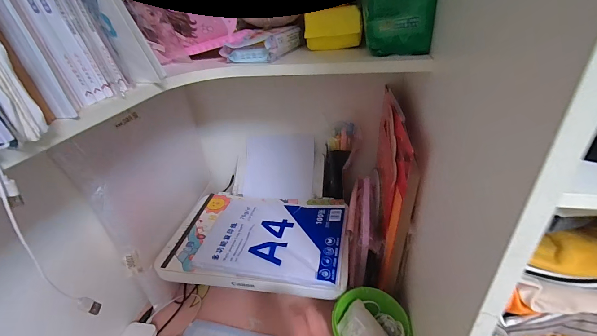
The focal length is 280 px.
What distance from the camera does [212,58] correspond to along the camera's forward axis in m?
0.528

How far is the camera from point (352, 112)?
30.16 inches

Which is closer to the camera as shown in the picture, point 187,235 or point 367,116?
point 187,235

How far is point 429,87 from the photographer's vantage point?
0.450 meters

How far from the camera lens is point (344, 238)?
2.097 ft

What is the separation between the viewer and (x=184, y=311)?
0.677 metres

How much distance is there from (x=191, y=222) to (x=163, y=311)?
0.216 metres

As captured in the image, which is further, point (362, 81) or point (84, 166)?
point (362, 81)

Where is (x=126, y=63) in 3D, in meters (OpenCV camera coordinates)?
(-0.231, -0.141, 0.379)

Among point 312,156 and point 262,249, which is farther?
point 312,156

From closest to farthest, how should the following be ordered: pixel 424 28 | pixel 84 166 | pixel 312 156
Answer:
pixel 424 28, pixel 84 166, pixel 312 156

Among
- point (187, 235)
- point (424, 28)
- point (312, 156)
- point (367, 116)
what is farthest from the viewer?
point (312, 156)

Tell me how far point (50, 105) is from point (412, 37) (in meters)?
0.466

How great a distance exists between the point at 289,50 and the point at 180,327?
0.647 meters

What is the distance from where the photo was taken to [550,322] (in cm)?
43.6

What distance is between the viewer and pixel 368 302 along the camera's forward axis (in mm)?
553

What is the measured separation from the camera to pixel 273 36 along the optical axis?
469mm

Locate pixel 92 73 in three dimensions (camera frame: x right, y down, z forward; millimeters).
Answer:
(-244, -111, 334)

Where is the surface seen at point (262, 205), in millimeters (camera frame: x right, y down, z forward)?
(-91, 96, 724)

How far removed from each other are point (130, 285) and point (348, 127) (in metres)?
0.640

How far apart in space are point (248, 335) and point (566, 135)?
647 mm

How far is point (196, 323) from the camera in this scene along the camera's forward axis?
2.099ft

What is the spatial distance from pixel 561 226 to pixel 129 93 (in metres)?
0.679
